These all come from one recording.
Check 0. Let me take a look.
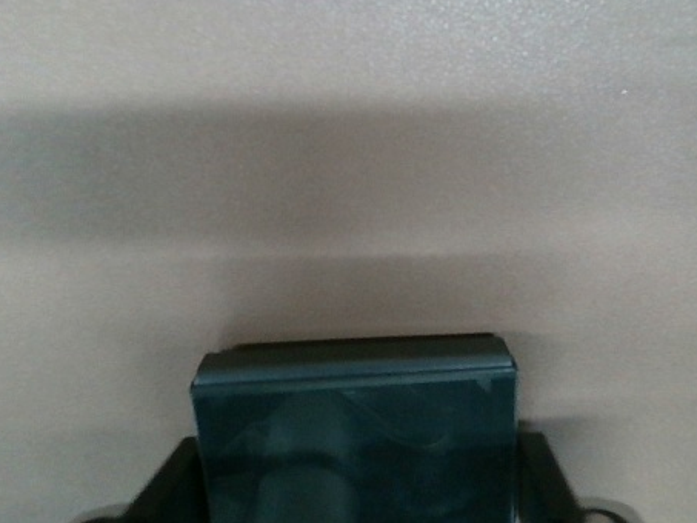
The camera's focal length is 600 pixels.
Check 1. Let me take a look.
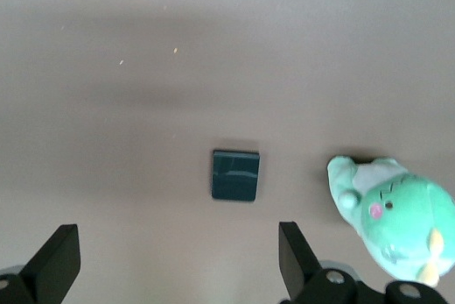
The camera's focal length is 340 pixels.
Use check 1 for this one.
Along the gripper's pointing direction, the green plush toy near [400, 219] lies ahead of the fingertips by 0.187 meters.
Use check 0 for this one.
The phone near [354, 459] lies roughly 0.038 meters from the fingertips.
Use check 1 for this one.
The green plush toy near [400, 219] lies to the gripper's right.
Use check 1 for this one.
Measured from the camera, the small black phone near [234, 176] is 0.526 meters away.
